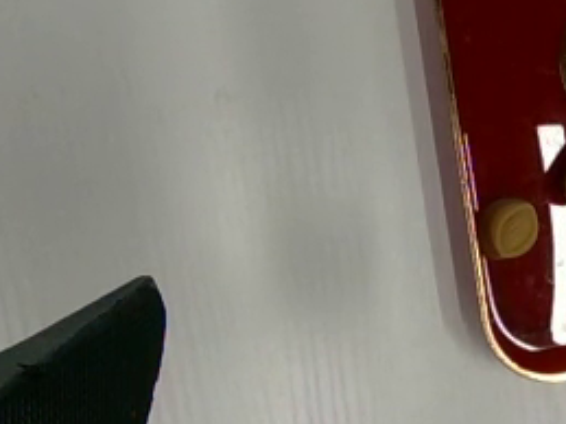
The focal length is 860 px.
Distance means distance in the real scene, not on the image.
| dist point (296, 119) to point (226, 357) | 0.09 meters |
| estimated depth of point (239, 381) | 0.33 meters |
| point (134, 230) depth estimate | 0.32 meters |
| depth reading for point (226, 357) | 0.33 meters |
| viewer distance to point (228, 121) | 0.32 meters |
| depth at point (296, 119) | 0.33 meters |
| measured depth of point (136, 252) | 0.32 meters |
